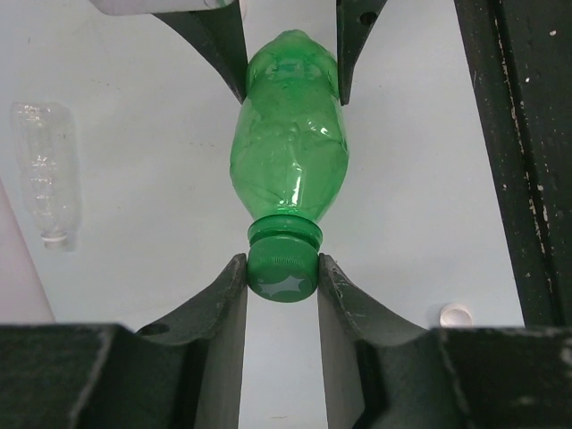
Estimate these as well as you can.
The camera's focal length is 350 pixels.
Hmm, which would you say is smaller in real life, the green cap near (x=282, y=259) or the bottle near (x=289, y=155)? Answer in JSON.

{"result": "green cap"}

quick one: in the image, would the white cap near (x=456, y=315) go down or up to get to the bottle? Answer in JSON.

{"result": "up"}

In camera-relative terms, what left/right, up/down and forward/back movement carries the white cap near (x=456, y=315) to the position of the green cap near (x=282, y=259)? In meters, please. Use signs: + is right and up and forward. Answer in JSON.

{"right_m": -0.177, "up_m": 0.086, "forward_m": -0.227}

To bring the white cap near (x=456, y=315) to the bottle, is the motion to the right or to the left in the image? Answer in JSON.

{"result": "left"}

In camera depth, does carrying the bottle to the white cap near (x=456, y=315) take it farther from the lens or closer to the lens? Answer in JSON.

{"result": "farther"}

